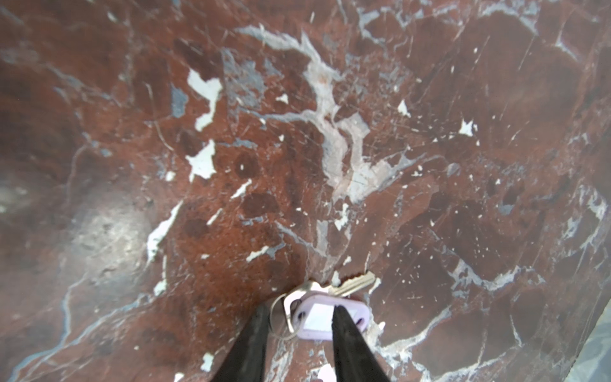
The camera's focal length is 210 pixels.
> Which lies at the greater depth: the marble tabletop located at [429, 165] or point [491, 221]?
Point [491, 221] is the farther one.
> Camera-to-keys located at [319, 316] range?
Maybe 10.9 cm.
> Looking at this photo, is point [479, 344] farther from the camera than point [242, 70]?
yes
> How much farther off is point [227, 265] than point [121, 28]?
Roughly 2.6 cm farther from the camera.
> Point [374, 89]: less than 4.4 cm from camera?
no
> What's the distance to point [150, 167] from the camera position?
Close to 7.3 cm.
